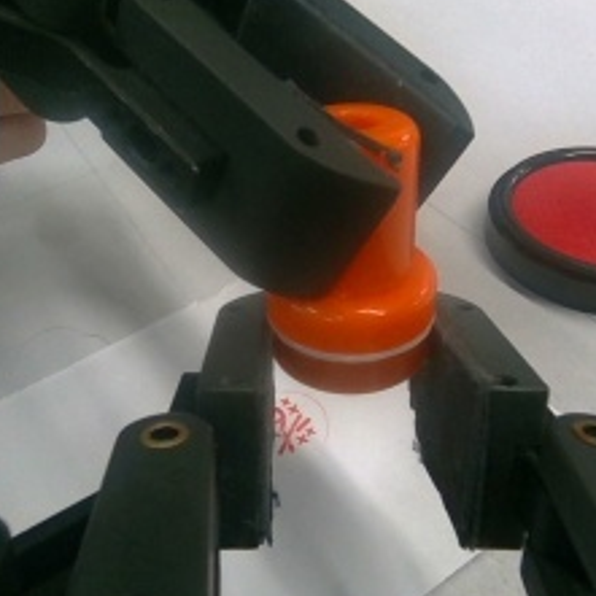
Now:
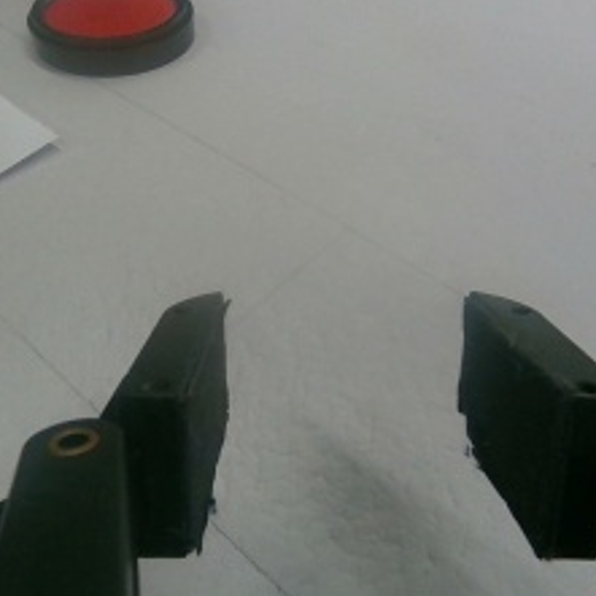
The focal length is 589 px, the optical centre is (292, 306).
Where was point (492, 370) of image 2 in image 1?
on the gripper
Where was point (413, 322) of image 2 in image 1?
out of view
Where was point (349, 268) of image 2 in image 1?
out of view
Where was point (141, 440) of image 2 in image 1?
on the gripper
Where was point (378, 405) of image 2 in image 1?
out of view
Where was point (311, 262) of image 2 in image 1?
out of view
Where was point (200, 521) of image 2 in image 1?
on the gripper
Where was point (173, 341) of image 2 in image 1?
on the gripper
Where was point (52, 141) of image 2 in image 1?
hidden
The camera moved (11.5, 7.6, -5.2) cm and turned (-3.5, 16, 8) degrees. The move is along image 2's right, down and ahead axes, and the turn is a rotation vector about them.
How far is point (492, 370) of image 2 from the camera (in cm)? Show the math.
In image 1: it moves with the camera, so can't triangulate
Depth ≈ 8.7 cm
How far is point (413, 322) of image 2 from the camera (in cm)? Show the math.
In image 1: out of view, so can't triangulate
Depth ≈ 16.0 cm
